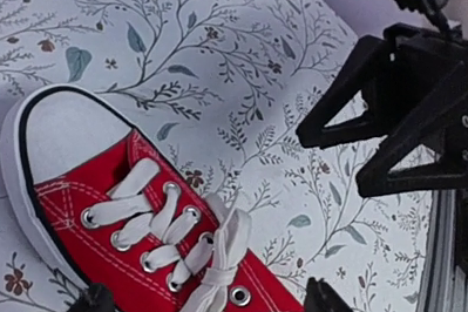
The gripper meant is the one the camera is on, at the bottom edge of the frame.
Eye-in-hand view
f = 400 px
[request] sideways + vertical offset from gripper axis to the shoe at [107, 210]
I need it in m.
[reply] left: 0.045m; down: 0.029m
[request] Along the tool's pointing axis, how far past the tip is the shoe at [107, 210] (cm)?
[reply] about 6.8cm
